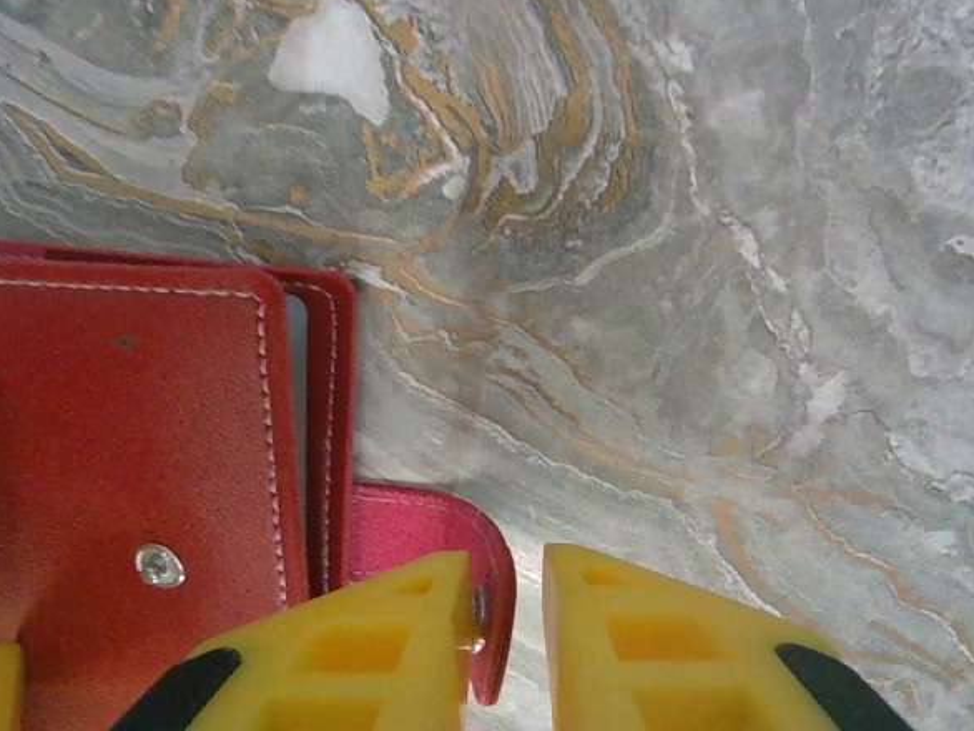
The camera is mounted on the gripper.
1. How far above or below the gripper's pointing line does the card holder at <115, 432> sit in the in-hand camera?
up by 1.4 centimetres
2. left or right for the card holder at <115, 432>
left
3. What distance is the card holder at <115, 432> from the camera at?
10.2 centimetres
